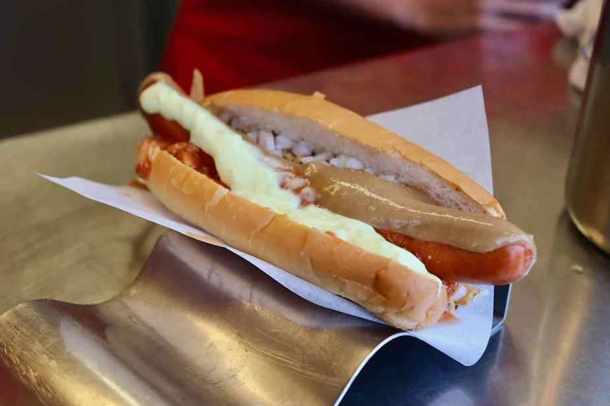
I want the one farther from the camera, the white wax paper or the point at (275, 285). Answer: The white wax paper
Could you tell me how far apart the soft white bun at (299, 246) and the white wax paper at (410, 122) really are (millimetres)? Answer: Approximately 115mm
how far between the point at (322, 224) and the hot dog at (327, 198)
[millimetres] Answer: Approximately 20mm
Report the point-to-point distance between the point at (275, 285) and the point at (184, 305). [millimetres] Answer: Approximately 39mm
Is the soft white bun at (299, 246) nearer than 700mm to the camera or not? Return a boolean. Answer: True
